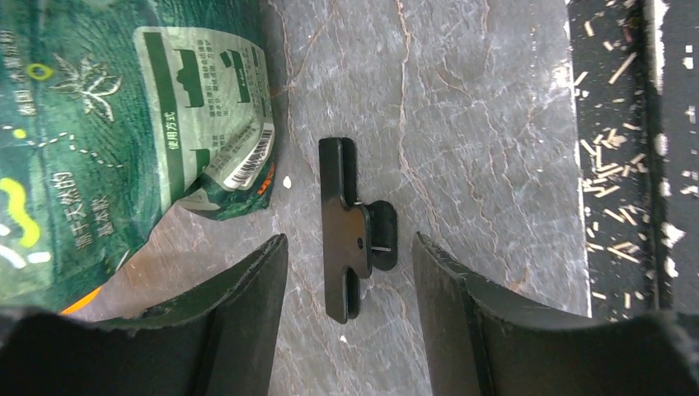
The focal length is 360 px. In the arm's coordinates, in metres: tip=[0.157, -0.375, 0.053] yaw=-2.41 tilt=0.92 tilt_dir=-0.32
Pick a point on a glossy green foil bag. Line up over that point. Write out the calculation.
Glossy green foil bag: at (83, 148)
Spot straight below the gripper: (389, 229)
Offset right in the picture ≈ -0.065 m
Offset up in the picture ≈ 0.038 m
Picture right, in the arm's axes = (cos(yaw), sin(yaw)) = (cos(-2.41), sin(-2.41)) = (-0.744, -0.668)
Picture up, in the arm's axes = (-sin(yaw), cos(yaw)) = (0.668, -0.744)
Move = offset right · picture right + offset up · picture up = -0.065 · (-0.744, -0.668) + 0.038 · (0.668, -0.744) = (0.074, 0.015) m
Goal = tip + move = (0.157, -0.375) + (0.074, 0.015) = (0.231, -0.360) m
Distance to move = √(0.074² + 0.015²) = 0.076 m
Lined up to begin with (within 0.02 m)? 0.076 ≥ 0.02, so no
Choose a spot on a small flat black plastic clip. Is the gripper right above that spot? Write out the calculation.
Small flat black plastic clip: at (338, 207)
Spot straight below the gripper: (389, 229)
Offset right in the picture ≈ -0.026 m
Offset up in the picture ≈ 0.010 m
Picture right, in the arm's axes = (cos(yaw), sin(yaw)) = (cos(-2.41), sin(-2.41)) = (-0.744, -0.668)
Picture up, in the arm's axes = (-sin(yaw), cos(yaw)) = (0.668, -0.744)
Move = offset right · picture right + offset up · picture up = -0.026 · (-0.744, -0.668) + 0.010 · (0.668, -0.744) = (0.026, 0.010) m
Goal = tip + move = (0.157, -0.375) + (0.026, 0.010) = (0.183, -0.365) m
Distance to move = √(0.026² + 0.010²) = 0.028 m
Lined up (within 0.02 m)? 0.028 ≥ 0.02, so no
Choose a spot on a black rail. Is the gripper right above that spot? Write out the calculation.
Black rail: at (618, 165)
Spot straight below the gripper: (389, 229)
Offset right in the picture ≈ 0.092 m
Offset up in the picture ≈ 0.033 m
Picture right, in the arm's axes = (cos(yaw), sin(yaw)) = (cos(-2.41), sin(-2.41)) = (-0.744, -0.668)
Picture up, in the arm's axes = (-sin(yaw), cos(yaw)) = (0.668, -0.744)
Move = offset right · picture right + offset up · picture up = 0.092 · (-0.744, -0.668) + 0.033 · (0.668, -0.744) = (-0.046, -0.086) m
Goal = tip + move = (0.157, -0.375) + (-0.046, -0.086) = (0.111, -0.461) m
Distance to move = √((-0.046)² + (-0.086)²) = 0.098 m
Lined up (within 0.02 m)? 0.098 ≥ 0.02, so no
